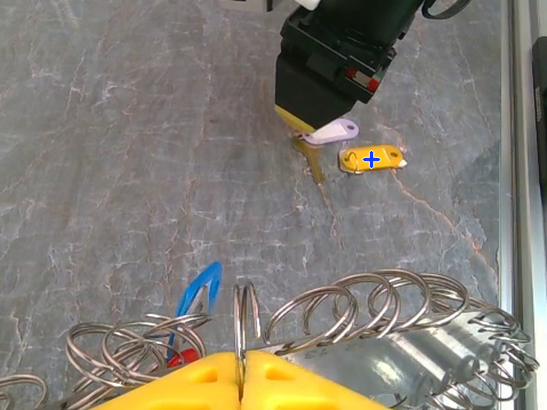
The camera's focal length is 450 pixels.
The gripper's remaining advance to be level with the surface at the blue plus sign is 26.4 cm.
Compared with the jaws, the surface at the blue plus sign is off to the right.
